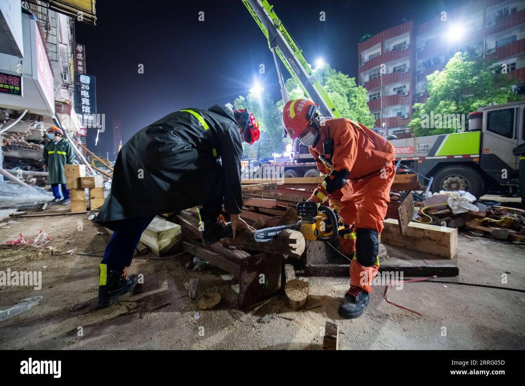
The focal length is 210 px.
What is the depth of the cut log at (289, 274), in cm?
234.8
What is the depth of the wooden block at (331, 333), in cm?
140.8
